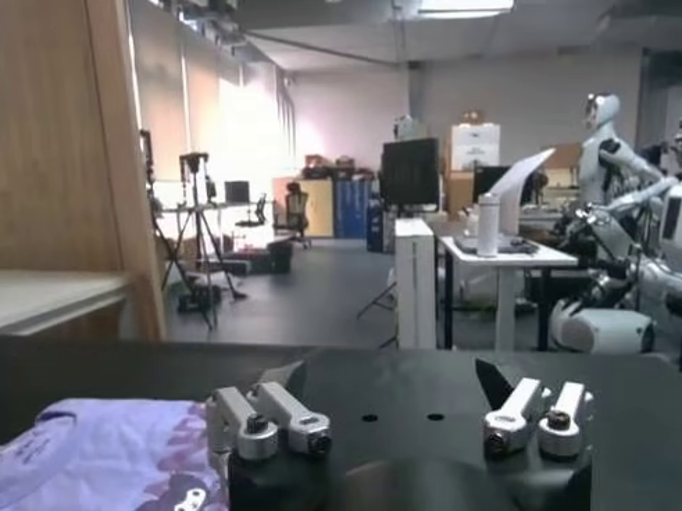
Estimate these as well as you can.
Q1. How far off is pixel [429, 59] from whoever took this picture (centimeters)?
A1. around 633.4 centimeters

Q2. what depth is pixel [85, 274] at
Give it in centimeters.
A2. around 138.6 centimeters

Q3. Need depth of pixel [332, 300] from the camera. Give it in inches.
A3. around 161.7 inches

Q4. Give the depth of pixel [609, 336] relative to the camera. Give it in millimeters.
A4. around 2474 millimeters

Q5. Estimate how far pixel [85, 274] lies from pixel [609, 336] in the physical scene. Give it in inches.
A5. around 99.8 inches

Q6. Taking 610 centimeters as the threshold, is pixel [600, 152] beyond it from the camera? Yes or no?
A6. no

